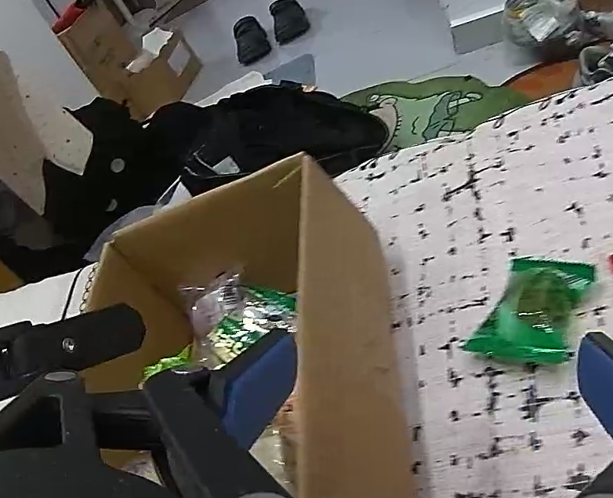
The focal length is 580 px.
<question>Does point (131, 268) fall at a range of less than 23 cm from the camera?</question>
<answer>no</answer>
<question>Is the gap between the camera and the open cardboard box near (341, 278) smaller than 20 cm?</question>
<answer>no</answer>
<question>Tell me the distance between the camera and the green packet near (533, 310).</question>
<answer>I'd say 25.2 cm.</answer>
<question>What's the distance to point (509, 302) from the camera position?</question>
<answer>About 26.0 cm from the camera.</answer>
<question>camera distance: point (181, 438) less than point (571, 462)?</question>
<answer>yes</answer>
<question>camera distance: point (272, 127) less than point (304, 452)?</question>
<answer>no</answer>
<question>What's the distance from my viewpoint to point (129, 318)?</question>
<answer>It's roughly 20.7 cm from the lens.</answer>
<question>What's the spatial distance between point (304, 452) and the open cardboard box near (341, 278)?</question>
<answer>About 10.1 cm apart.</answer>
